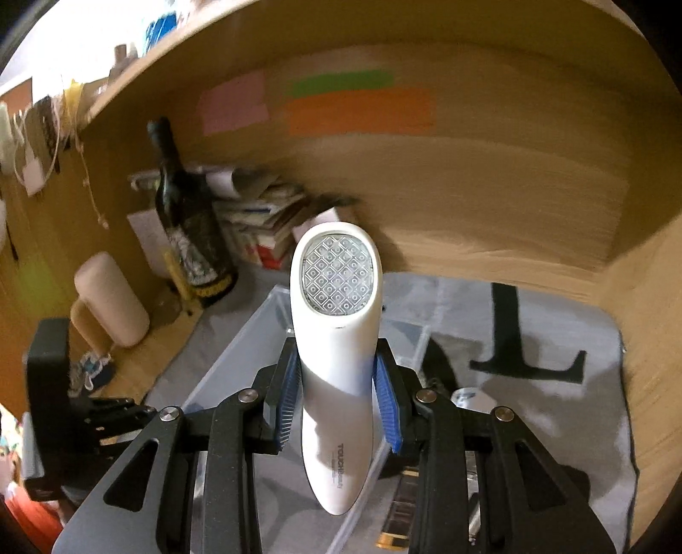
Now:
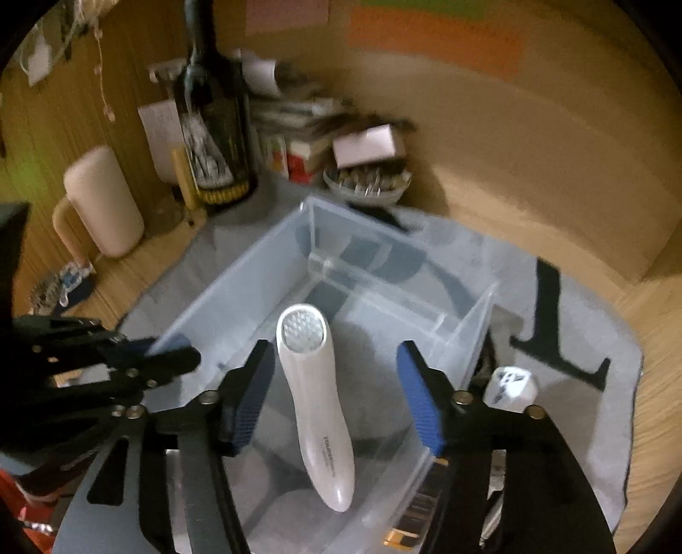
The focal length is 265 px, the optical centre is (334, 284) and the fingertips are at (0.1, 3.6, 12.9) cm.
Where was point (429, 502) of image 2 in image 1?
[408, 507]
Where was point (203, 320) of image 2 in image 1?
[211, 391]
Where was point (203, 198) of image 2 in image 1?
[195, 292]
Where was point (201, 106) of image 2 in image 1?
[181, 222]
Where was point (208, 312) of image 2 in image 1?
[215, 384]
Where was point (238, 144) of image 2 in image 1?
[216, 245]
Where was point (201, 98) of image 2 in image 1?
[179, 215]
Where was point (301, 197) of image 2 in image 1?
[275, 281]
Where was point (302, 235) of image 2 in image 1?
[279, 313]
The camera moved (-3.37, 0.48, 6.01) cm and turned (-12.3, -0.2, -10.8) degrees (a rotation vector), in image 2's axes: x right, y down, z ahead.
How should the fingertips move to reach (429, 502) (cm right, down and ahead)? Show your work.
Same point in image 1: (408, 507)
Lens distortion: too large to triangulate
Depth ≈ 12.5 cm
Right of the camera ≈ 6.5 cm
Down from the camera ≈ 14.9 cm
From the fingertips = (right, down, depth) − fingertips = (6.5, 14.9, 12.5) − (0.1, 3.6, 12.9) = (6.4, 11.3, -0.4) cm
If I closed now, would that point be between the fingertips? no
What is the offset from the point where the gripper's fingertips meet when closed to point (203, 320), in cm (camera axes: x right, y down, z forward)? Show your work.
Same point in image 1: (211, 391)
Lens distortion: too large to triangulate
Depth ≈ 15.6 cm
Right of the camera ≈ -8.5 cm
Down from the camera ≈ 2.4 cm
From the fingertips = (right, down, depth) − fingertips = (-8.5, 2.4, 15.6) − (0.1, 3.6, 12.9) = (-8.6, -1.2, 2.7) cm
If I closed now, would that point be between the fingertips? no
